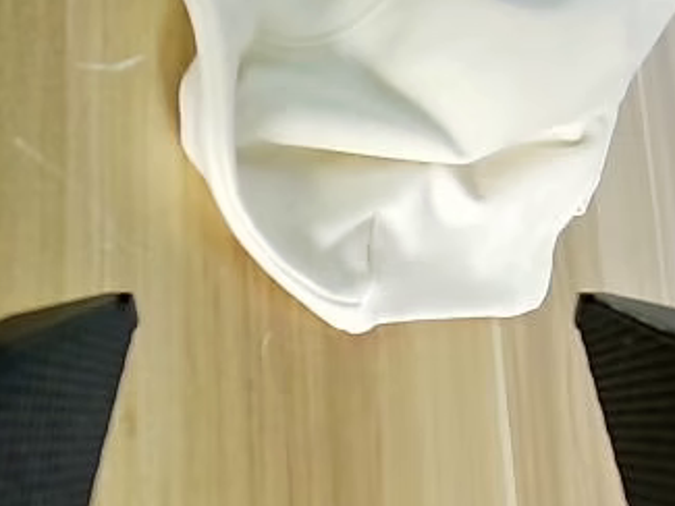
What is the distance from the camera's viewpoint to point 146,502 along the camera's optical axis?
162mm

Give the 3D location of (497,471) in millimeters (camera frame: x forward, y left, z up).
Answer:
(286, -71, -98)

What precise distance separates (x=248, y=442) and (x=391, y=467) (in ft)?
0.228

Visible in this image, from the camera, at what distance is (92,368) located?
3.27 inches

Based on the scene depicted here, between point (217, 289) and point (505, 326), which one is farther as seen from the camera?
point (505, 326)

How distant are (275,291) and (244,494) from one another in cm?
6.2

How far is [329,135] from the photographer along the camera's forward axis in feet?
0.642

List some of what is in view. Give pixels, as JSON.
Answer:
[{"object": "T-shirt", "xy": [433, 125]}]

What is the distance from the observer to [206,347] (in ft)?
0.595

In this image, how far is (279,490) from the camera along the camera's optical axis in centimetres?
19.6

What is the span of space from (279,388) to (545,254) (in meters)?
0.139

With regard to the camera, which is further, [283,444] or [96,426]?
[283,444]

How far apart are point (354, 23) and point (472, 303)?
0.118 m

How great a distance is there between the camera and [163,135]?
0.176 metres

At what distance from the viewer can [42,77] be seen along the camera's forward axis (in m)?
0.153

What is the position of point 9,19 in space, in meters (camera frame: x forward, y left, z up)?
(0.149, 0.080, 0.057)

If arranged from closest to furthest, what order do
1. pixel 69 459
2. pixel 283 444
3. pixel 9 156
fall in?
pixel 69 459
pixel 9 156
pixel 283 444

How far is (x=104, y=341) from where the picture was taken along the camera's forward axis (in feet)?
0.283
